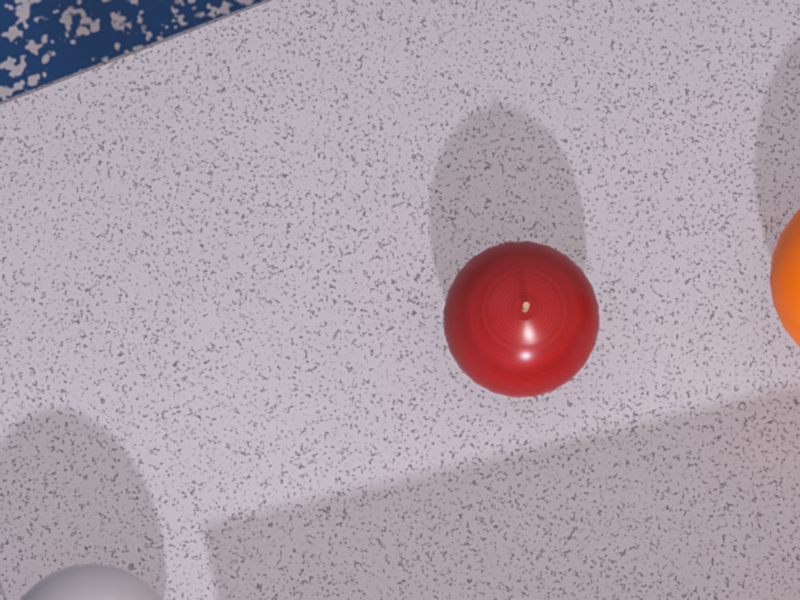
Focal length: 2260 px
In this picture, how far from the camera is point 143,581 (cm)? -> The camera is separated from point 143,581 by 86.4 centimeters.
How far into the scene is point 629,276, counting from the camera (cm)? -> Seen from the camera, point 629,276 lies at a depth of 91.9 centimeters.
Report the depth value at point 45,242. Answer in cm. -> Point 45,242 is at a depth of 92.2 centimeters.
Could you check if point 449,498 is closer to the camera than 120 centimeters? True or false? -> true
